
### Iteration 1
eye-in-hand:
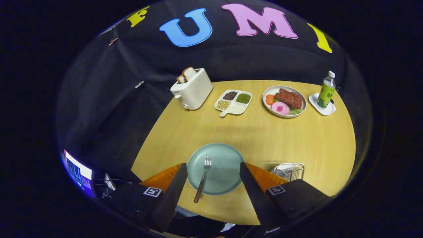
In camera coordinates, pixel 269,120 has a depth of 37.1 cm.
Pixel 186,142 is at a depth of 43.6 cm.
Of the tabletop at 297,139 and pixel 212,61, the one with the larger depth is pixel 212,61.

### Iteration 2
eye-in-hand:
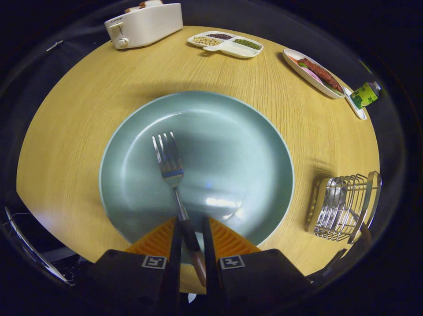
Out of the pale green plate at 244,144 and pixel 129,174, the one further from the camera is the pale green plate at 244,144.
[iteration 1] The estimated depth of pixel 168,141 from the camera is 47.5 cm.

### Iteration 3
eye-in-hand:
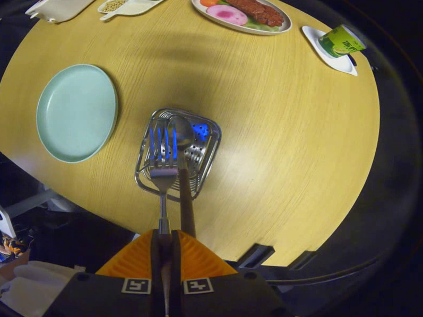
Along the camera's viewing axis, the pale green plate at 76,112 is 24.5 cm out.
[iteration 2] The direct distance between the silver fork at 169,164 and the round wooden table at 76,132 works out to 18.1 cm.
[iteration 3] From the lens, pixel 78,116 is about 24.9 cm away.

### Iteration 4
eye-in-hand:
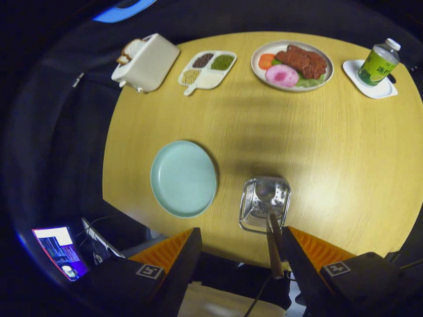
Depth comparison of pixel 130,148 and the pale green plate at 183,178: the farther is pixel 130,148.

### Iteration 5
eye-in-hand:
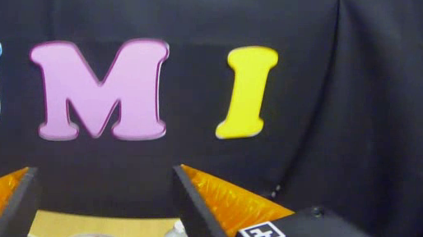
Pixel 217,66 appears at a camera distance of 67.5 cm.
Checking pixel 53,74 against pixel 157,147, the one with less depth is pixel 53,74.
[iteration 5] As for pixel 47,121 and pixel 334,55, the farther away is pixel 334,55.
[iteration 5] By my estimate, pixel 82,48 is 56.0 cm from the camera.
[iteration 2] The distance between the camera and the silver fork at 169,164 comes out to 14.8 cm.
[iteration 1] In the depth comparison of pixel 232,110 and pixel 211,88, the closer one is pixel 232,110.
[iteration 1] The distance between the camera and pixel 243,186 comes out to 26.5 cm.
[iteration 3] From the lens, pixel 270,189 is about 31.6 cm away.
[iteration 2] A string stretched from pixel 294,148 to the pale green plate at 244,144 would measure 8.5 cm.
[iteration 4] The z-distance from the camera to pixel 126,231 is 125.7 cm.
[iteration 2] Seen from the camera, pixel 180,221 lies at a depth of 12.9 cm.
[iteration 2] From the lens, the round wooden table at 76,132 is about 15.4 cm away.
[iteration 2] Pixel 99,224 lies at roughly 13.6 cm from the camera.
